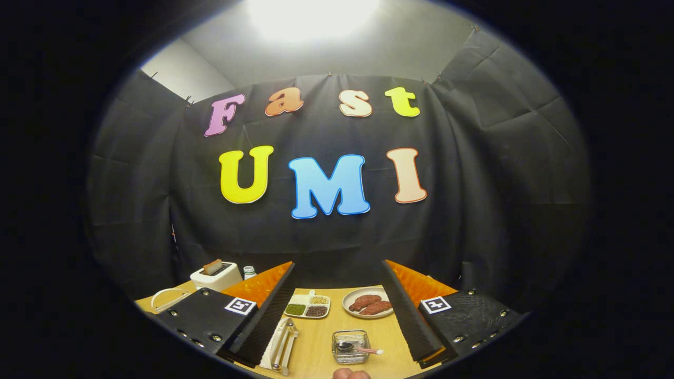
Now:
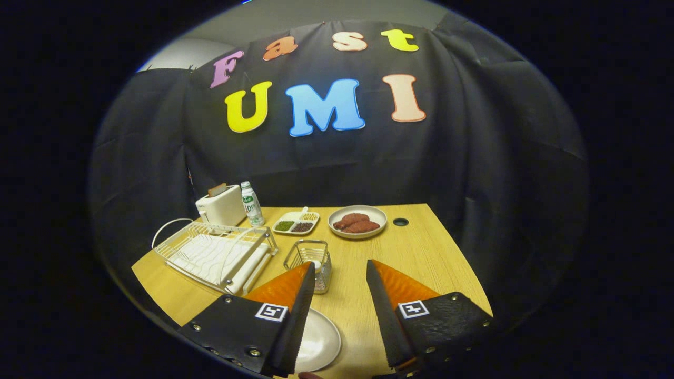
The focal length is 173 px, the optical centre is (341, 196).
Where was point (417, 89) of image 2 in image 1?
[419, 164]
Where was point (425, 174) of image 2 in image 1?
[426, 249]
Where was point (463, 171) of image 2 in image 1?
[460, 240]
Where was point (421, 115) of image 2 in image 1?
[422, 194]
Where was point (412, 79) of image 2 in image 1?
[414, 153]
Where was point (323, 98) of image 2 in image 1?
[328, 176]
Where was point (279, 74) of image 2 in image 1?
[282, 138]
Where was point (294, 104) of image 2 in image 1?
[297, 181]
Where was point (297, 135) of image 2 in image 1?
[300, 217]
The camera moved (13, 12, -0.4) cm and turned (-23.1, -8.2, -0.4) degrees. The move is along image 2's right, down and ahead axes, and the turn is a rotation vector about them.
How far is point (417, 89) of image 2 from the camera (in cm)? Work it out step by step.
In image 1: (419, 164)
Lens distortion: too large to triangulate
Depth ≈ 60.4 cm
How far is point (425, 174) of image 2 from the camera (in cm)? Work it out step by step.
In image 1: (426, 249)
Lens distortion: too large to triangulate
Depth ≈ 75.1 cm
